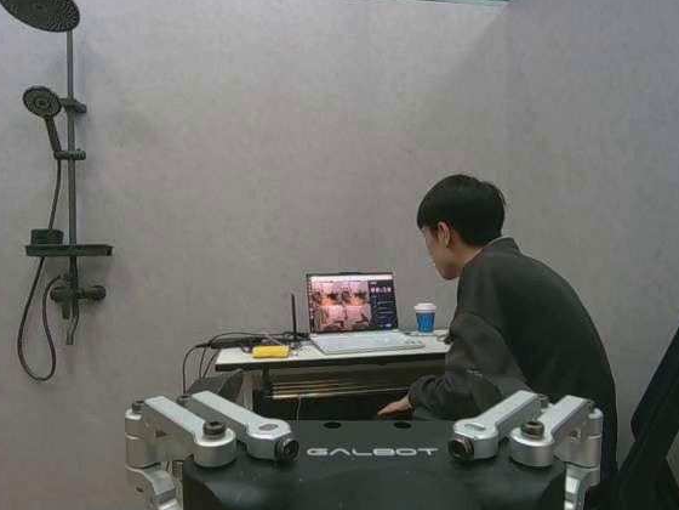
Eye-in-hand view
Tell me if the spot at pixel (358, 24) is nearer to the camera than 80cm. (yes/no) no
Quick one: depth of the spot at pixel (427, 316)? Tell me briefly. Around 186cm.
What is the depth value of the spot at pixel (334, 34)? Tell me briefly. Close to 204cm.
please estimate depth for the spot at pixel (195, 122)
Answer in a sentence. The spot at pixel (195, 122) sits about 192cm away.
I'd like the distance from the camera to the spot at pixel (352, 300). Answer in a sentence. It's about 181cm away.
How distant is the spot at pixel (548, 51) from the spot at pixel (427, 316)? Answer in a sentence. I get 113cm.
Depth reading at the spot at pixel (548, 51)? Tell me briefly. Estimated at 186cm.
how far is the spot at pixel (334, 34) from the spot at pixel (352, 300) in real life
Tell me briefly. ~113cm
